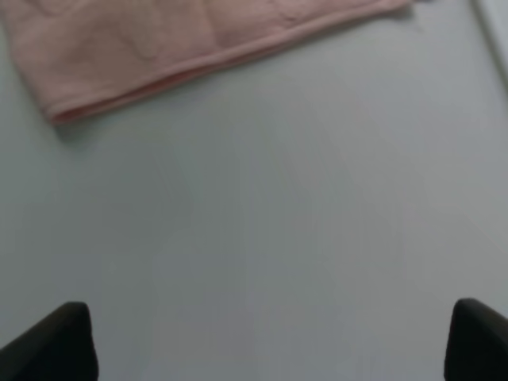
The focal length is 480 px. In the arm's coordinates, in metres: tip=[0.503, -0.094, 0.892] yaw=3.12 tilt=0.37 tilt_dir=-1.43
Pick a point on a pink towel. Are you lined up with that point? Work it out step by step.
Pink towel: pixel (198, 40)
Spot straight below the gripper: (267, 234)
Gap right in the image ≈ -0.039 m
Gap up in the image ≈ 0.110 m
Image right, in the arm's axes = (cos(yaw), sin(yaw)) = (cos(3.12), sin(3.12)) = (-1.000, 0.022)
Image up, in the arm's axes = (-sin(yaw), cos(yaw)) = (-0.022, -1.000)
Move = gap right · image right + gap up · image up = -0.039 · (-1.000, 0.022) + 0.110 · (-0.022, -1.000) = (0.037, -0.111) m
Target = tip + move = (0.503, -0.094) + (0.037, -0.111) = (0.540, -0.205) m
Distance to move = √(0.037² + (-0.111)²) = 0.117 m
Lined up (within 0.02 m)? 0.117 ≥ 0.02, so no
